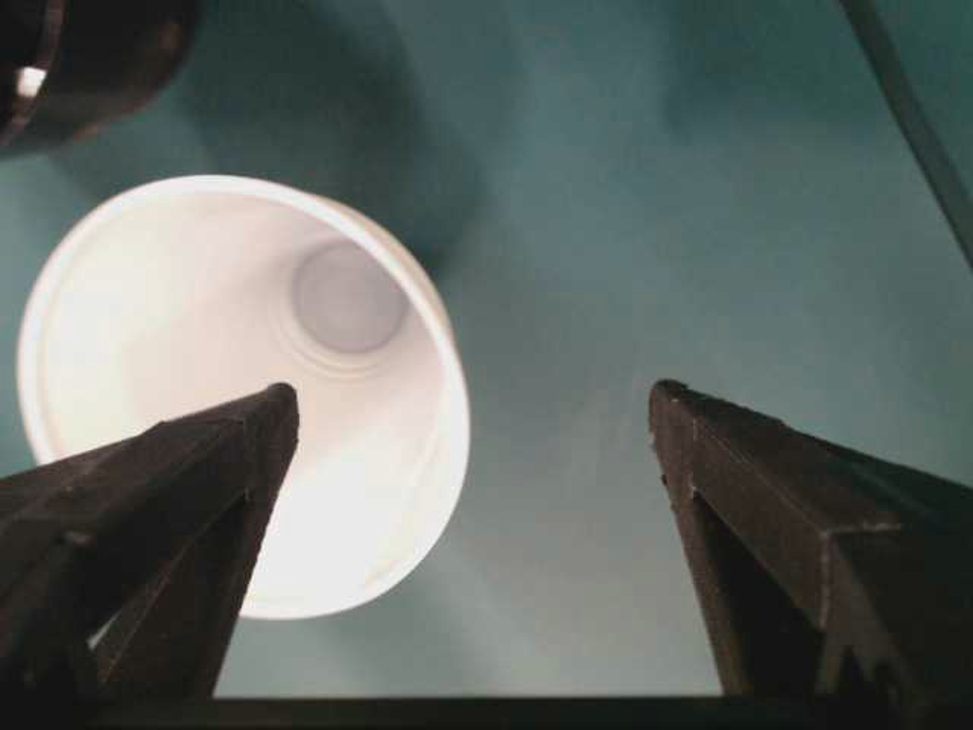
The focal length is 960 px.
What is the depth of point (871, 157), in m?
0.212
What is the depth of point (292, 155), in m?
0.223
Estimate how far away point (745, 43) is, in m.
0.207
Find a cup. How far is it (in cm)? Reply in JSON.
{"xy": [227, 379], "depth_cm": 21.8}
